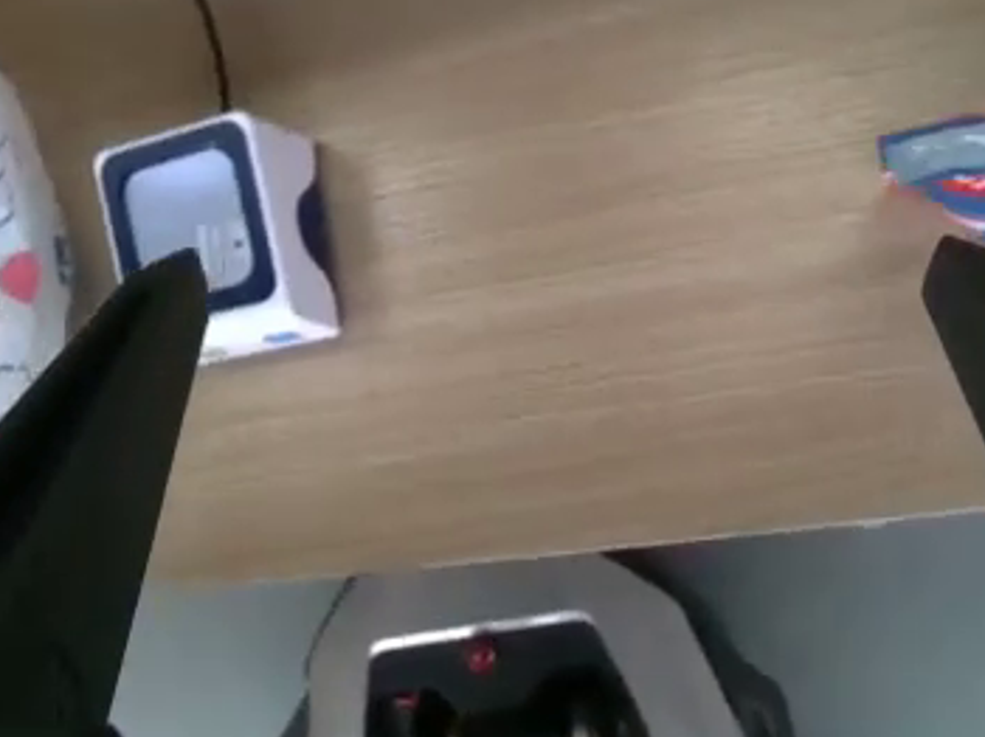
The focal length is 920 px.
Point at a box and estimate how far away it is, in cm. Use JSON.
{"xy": [206, 187], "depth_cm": 45.5}
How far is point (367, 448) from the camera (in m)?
0.487
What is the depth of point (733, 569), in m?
1.146
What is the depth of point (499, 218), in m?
0.478
